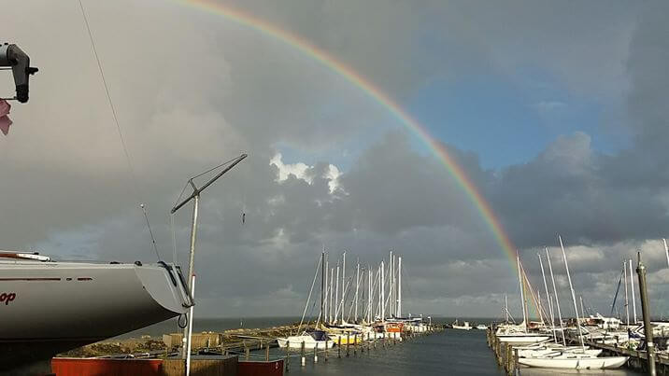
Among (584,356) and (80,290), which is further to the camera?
(584,356)

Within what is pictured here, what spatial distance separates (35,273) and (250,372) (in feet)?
41.5

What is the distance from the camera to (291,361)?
7169 cm

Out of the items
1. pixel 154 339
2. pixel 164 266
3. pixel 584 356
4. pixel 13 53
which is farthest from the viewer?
pixel 154 339

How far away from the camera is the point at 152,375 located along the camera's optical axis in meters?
23.4

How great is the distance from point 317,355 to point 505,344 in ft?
87.5

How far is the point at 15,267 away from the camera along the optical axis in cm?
1466

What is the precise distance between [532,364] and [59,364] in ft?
179

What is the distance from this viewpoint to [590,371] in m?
61.2

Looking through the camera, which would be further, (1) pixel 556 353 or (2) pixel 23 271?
(1) pixel 556 353

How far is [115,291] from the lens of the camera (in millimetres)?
15391

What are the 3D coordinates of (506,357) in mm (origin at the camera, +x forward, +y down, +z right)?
(58250, 17819, 18063)

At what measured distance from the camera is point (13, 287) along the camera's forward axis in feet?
47.3

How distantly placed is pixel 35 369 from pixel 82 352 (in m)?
39.4

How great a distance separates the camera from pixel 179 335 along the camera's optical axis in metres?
67.4

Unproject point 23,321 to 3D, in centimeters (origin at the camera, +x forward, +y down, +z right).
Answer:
(1470, 353, -821)

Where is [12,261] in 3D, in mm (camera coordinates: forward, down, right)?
(15438, 2050, -8939)

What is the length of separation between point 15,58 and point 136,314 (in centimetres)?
770

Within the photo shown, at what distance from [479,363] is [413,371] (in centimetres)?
1712

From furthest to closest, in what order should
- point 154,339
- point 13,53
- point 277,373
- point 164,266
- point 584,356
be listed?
point 154,339
point 584,356
point 277,373
point 164,266
point 13,53

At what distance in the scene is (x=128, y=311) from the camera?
52.1ft

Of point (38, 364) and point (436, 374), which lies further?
point (436, 374)

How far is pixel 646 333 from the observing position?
2181 centimetres
